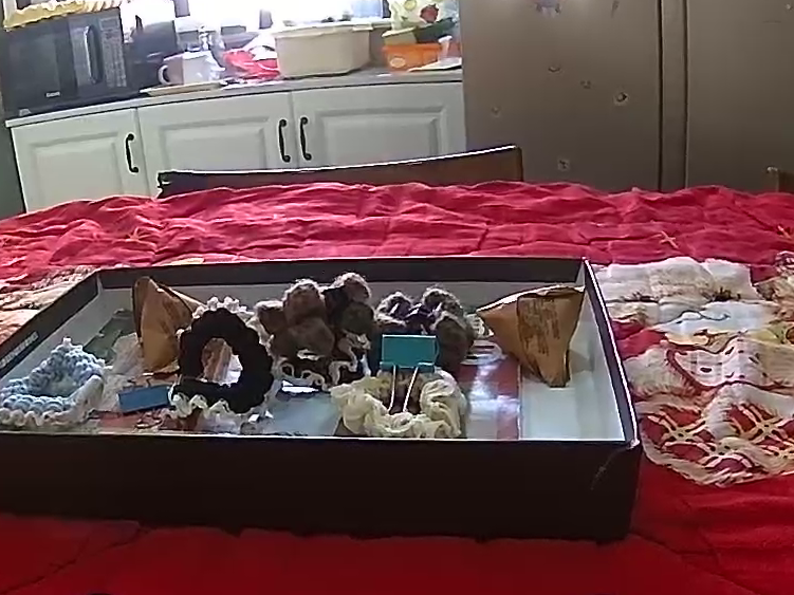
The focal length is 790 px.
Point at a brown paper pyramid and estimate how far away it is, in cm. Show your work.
Location: (543, 332)
Opposite edges: (484, 323), (571, 338)
Size in pixels = √((571 − 484)² + (338 − 323)²) = 88 px
Actual size ≈ 4.7 cm
Distance = focal length × actual size ÷ size in pixels = 790 × 4.7 ÷ 88 = 42.2 cm
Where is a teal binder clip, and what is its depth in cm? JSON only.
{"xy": [409, 352], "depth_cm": 37.1}
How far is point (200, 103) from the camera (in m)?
1.944
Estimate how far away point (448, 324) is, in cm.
38.8
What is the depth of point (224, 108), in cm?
193.8
